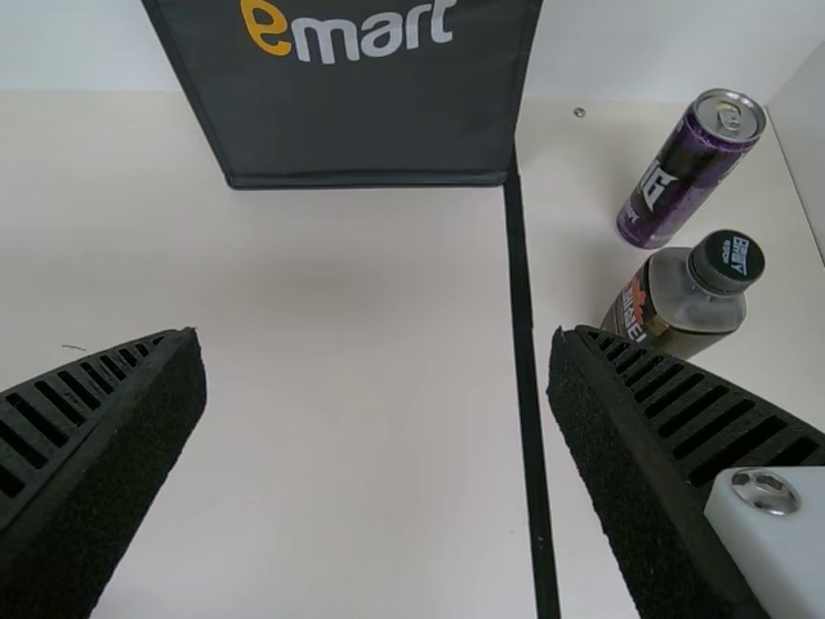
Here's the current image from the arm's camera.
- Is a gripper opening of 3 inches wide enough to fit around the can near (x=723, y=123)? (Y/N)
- Y
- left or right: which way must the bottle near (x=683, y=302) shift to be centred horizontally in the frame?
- Left
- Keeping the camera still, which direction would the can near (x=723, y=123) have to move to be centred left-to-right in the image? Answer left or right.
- Left
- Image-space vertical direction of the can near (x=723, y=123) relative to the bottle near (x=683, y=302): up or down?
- Up
